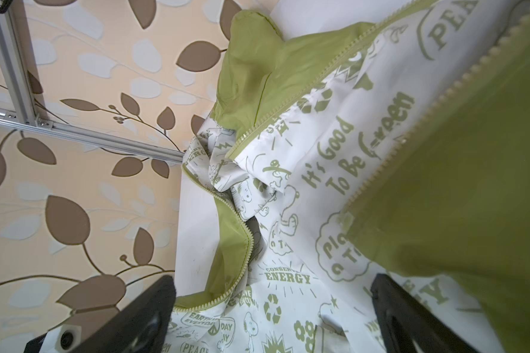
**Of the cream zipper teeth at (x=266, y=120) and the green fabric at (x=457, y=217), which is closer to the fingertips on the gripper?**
green fabric

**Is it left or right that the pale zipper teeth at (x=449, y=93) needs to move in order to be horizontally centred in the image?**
left

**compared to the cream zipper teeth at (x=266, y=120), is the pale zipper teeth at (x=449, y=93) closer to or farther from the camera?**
closer

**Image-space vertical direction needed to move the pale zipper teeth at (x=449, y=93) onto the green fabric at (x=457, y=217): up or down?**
down

